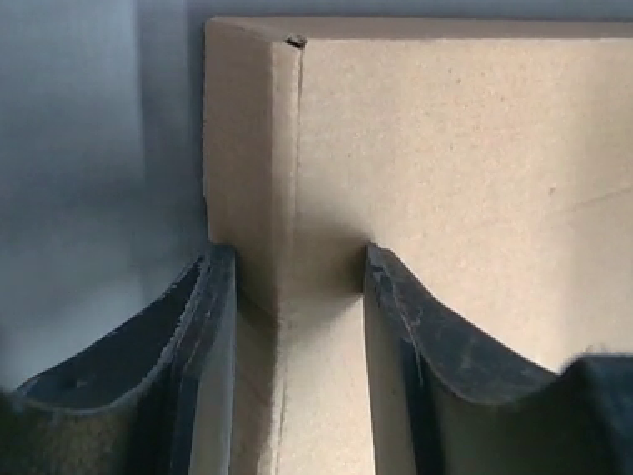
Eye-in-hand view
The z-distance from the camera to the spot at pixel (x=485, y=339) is 9cm.
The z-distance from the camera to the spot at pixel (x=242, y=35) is 12cm.
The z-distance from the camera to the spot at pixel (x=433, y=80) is 14cm.
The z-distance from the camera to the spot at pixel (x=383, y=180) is 14cm.
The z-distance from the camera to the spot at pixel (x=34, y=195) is 13cm.
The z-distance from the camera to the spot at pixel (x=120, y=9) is 12cm.
